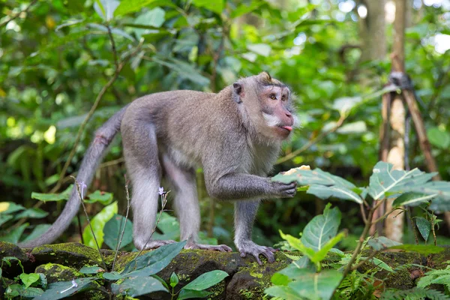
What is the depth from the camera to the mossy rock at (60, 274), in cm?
306.1
